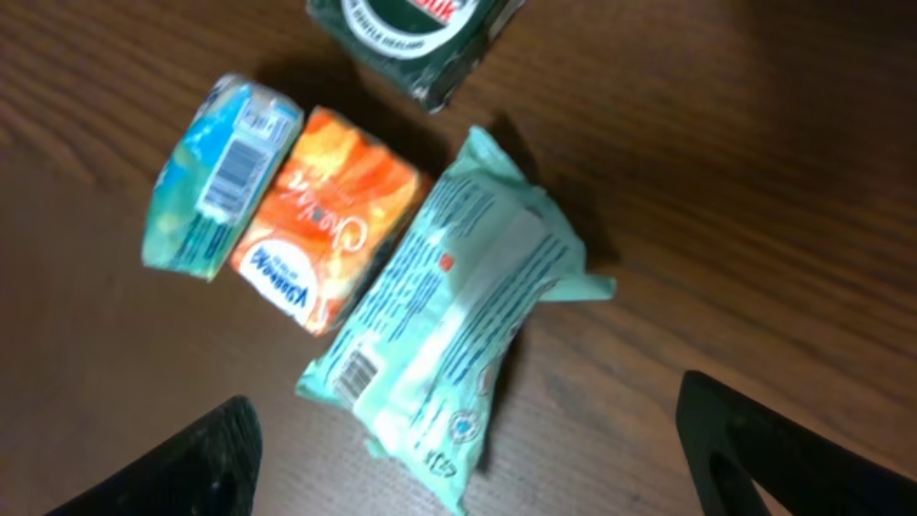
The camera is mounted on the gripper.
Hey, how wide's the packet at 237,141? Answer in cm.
Approximately 3.3 cm.

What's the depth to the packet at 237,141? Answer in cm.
Approximately 16.6 cm.

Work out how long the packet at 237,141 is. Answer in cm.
Approximately 7.6 cm.

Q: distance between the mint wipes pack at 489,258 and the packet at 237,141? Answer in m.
Approximately 0.100 m.

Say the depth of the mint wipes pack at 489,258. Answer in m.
Approximately 0.157 m.

